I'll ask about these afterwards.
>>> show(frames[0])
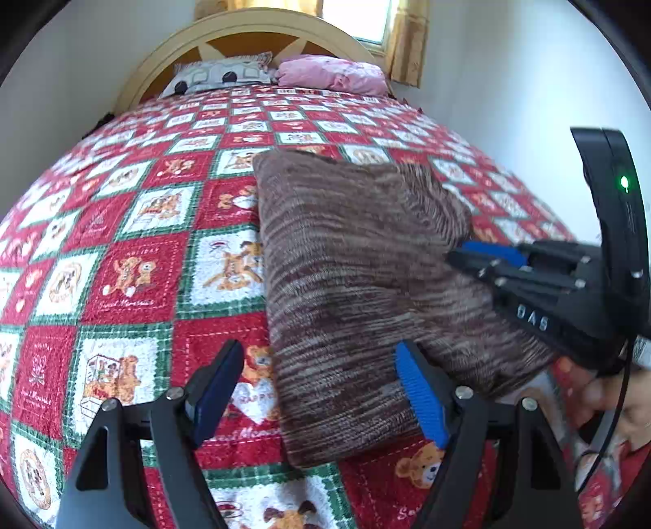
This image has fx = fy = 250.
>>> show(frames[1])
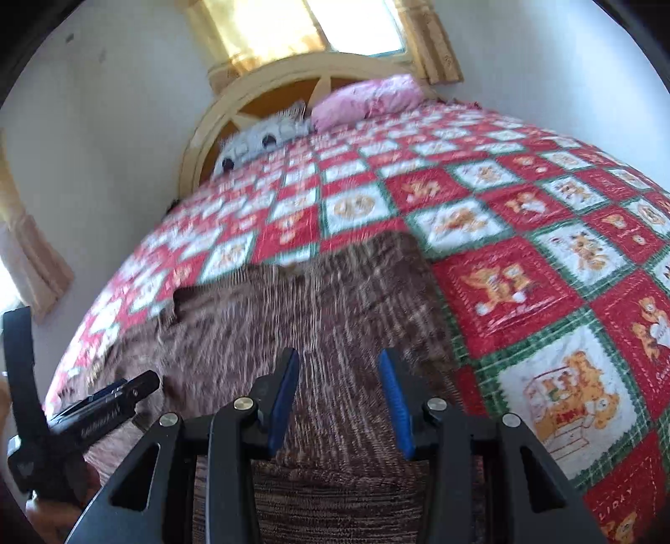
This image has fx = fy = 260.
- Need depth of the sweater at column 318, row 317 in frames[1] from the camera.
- Approximately 175 mm.
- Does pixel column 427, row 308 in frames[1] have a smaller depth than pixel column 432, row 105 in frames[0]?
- Yes.
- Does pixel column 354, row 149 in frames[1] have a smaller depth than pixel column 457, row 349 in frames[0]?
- No.
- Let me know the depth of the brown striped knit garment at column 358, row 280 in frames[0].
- Approximately 139 mm.
